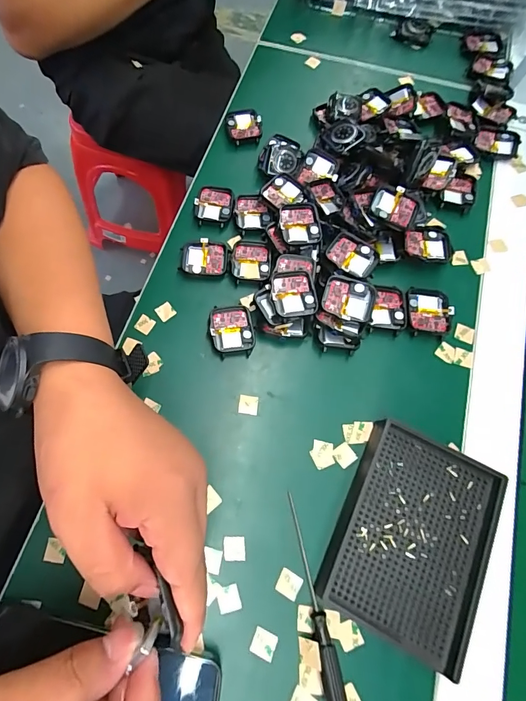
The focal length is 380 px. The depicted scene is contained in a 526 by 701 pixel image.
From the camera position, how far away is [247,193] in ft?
1.276

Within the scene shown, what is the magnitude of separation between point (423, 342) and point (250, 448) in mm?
182

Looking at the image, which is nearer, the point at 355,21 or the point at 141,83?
the point at 355,21

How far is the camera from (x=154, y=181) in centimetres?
82.2

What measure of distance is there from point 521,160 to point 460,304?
7.72 inches

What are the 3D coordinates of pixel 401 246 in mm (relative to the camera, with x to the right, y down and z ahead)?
(125, -101, 382)

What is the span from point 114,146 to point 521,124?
24.30 inches

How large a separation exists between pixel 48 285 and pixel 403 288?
1.005 feet

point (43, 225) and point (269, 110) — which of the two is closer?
point (43, 225)

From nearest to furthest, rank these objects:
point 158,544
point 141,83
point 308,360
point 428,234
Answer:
point 158,544, point 308,360, point 428,234, point 141,83

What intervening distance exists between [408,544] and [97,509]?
0.227m

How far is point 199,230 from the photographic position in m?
0.373

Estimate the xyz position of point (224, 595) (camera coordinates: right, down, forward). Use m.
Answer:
(-0.032, 0.174, 0.287)

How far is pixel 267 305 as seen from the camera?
34.2 centimetres

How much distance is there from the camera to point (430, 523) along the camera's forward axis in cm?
31.2

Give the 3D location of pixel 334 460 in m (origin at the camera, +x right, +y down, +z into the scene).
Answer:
(0.052, 0.086, 0.328)

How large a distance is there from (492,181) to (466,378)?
0.220 metres

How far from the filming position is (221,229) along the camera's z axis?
14.74 inches

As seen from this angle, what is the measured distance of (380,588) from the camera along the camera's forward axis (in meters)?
0.294

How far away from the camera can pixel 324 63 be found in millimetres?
475

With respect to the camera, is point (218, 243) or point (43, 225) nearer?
point (43, 225)

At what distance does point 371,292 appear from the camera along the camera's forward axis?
349 millimetres

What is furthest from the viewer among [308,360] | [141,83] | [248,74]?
[141,83]
